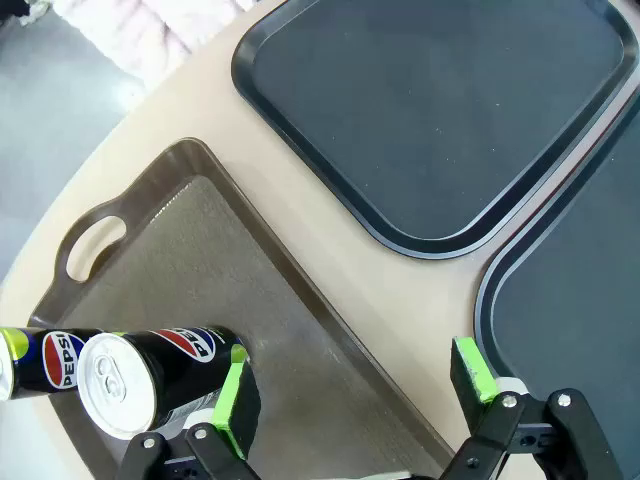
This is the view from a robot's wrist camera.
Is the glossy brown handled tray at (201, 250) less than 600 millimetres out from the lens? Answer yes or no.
yes
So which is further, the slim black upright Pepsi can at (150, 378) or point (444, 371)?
Point (444, 371) is further.
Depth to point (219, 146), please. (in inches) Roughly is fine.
About 11 inches.
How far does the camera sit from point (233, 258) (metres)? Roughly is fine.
The camera is 0.26 metres from point (233, 258).
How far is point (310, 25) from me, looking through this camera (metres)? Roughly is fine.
I'd say 0.27 metres.
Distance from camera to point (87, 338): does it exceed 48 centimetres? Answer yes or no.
no
